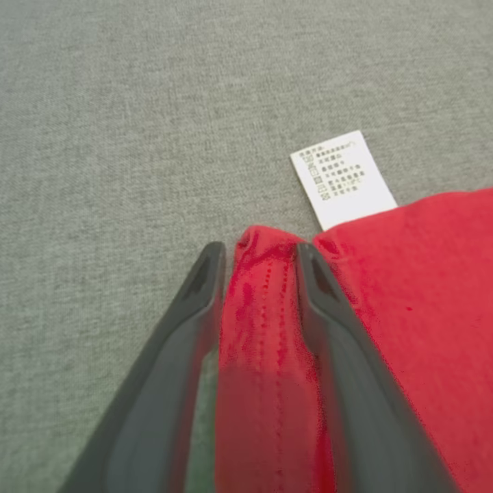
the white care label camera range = 4.5 inches
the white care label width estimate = 1.1 inches
